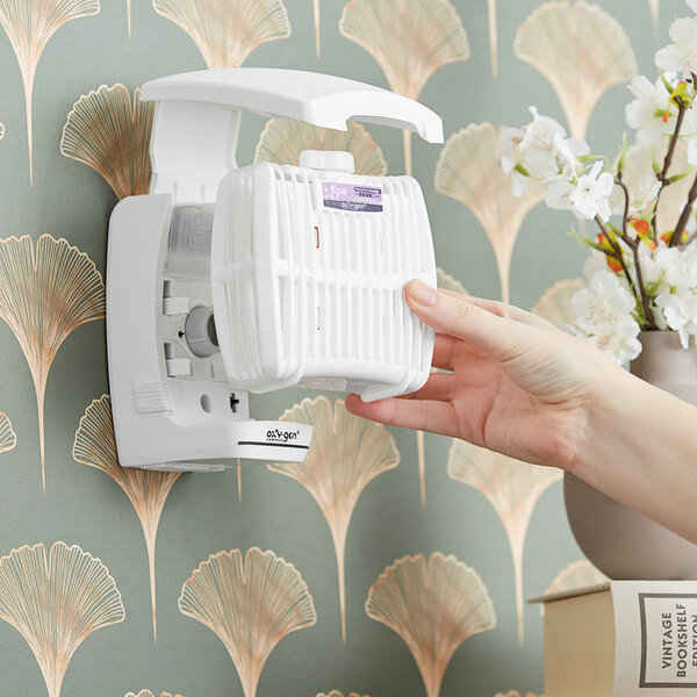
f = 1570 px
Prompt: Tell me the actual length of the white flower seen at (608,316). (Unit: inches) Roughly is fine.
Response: 2 in

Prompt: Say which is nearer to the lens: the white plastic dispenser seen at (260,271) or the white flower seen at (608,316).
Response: the white plastic dispenser

